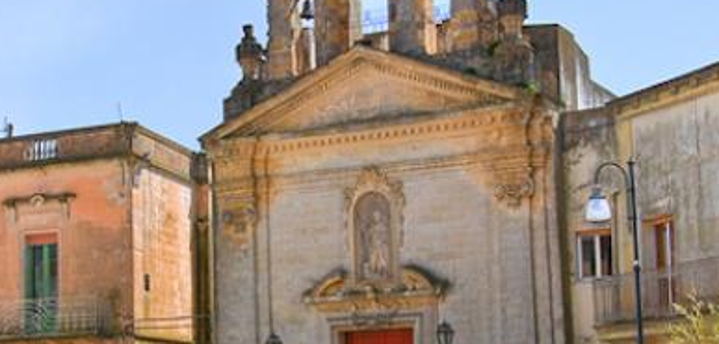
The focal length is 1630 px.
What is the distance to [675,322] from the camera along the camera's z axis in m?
25.5

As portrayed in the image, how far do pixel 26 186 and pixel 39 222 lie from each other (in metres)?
0.88

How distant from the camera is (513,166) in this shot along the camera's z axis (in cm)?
2859

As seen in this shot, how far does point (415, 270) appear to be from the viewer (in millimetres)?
29352

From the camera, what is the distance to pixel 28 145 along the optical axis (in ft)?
112

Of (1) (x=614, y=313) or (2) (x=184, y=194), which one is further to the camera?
(2) (x=184, y=194)

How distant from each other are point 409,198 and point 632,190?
18.8 ft

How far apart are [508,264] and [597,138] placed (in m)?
2.67

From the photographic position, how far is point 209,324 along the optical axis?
36.4 m

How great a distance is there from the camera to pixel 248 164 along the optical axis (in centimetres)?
3090

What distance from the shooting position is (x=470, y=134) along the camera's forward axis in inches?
1146

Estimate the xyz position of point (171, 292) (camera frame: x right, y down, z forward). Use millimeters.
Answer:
(-4078, 2626, 35308)

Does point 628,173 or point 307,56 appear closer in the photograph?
point 628,173

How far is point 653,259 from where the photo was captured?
89.8 ft

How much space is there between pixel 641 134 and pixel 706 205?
6.50 feet

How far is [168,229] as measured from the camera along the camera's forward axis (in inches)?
1391

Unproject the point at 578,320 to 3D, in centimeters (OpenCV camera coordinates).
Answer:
(374, 254, 2820)

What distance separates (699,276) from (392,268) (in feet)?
20.5

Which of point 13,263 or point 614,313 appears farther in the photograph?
point 13,263

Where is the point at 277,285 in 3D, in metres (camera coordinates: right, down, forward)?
(-1.53, 2.12, 30.55)

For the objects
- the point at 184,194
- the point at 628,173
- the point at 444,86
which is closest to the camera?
the point at 628,173

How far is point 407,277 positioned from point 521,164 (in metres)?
2.92

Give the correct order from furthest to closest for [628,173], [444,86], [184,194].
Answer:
[184,194]
[444,86]
[628,173]
